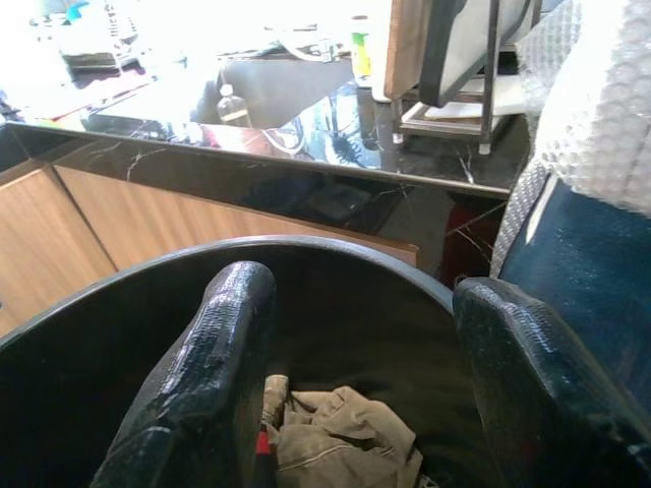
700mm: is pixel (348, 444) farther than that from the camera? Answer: no
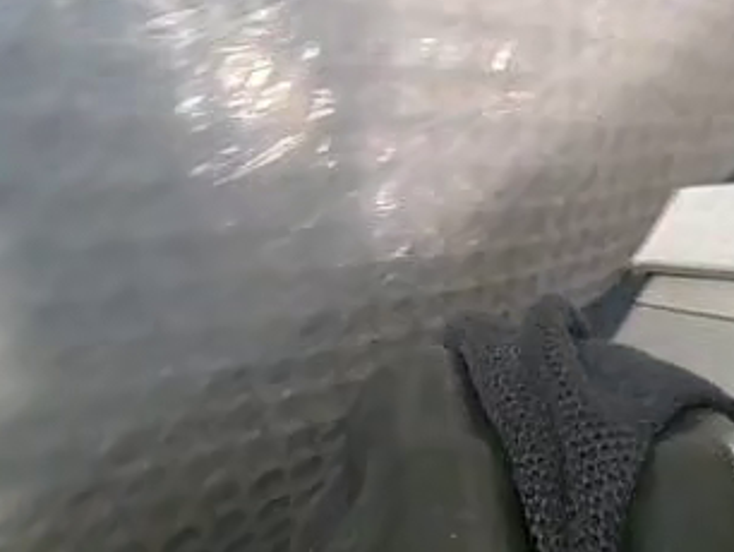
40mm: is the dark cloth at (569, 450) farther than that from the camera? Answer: yes
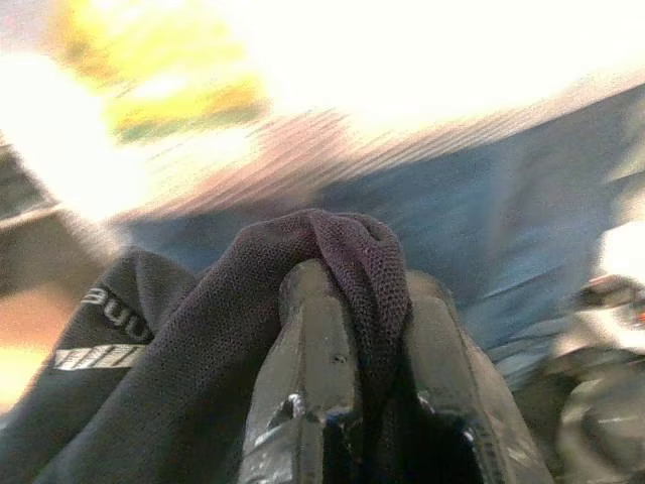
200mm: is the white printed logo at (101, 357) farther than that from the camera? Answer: no
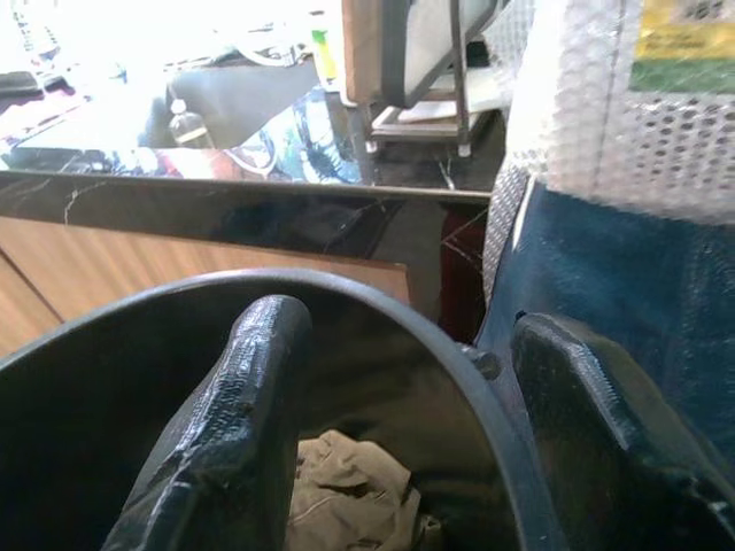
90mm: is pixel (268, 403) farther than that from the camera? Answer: no
